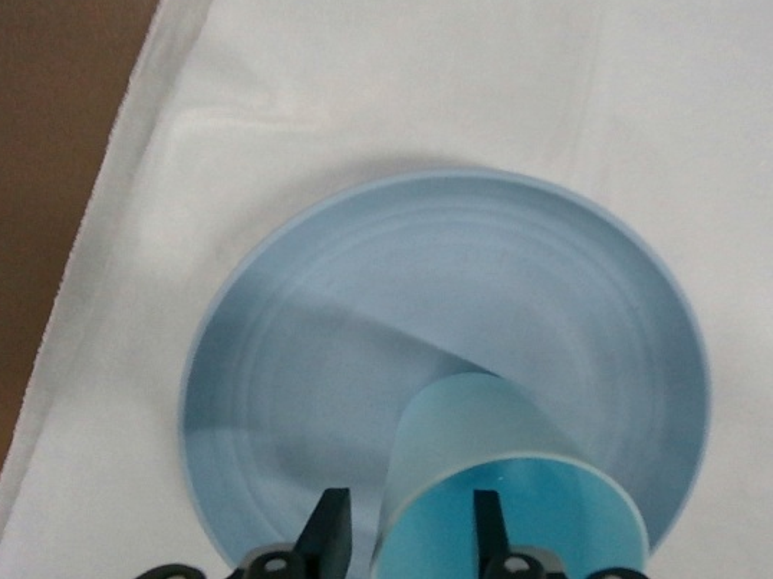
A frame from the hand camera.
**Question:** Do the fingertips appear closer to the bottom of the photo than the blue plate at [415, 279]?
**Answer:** yes

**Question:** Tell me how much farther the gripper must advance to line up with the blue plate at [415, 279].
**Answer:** 4.6 centimeters

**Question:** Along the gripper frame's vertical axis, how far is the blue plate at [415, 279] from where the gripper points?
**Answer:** 7.8 centimeters up

